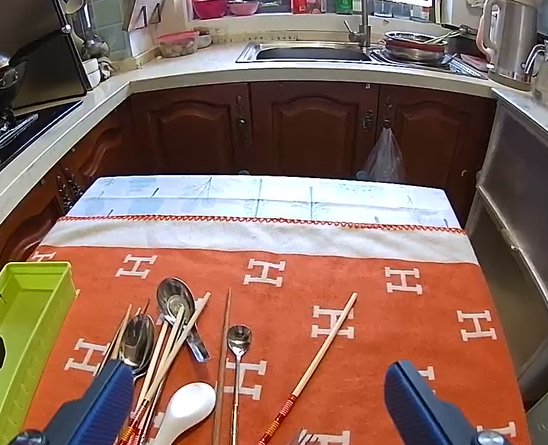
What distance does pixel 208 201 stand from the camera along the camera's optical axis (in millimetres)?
588

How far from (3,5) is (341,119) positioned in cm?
103.0

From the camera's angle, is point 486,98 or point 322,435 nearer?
point 322,435

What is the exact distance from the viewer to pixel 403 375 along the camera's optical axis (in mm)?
102

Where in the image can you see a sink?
(306, 52)

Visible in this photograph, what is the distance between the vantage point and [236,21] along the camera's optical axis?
132.9cm

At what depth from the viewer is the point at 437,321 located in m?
0.381

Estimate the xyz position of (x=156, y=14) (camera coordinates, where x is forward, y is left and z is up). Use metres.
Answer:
(1.133, 0.411, 0.770)

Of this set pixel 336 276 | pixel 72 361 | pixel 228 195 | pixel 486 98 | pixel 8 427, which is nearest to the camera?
pixel 8 427

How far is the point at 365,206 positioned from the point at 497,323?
0.903 ft

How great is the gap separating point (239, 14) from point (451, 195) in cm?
106.9

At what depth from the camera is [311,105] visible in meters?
1.000

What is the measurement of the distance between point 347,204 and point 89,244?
1.326ft

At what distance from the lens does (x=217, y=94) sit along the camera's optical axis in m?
0.982

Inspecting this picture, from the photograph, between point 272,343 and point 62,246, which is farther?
point 62,246

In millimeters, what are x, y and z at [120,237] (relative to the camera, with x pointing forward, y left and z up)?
(517, 229, -18)

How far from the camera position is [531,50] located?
0.842 m

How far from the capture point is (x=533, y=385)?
0.694 meters
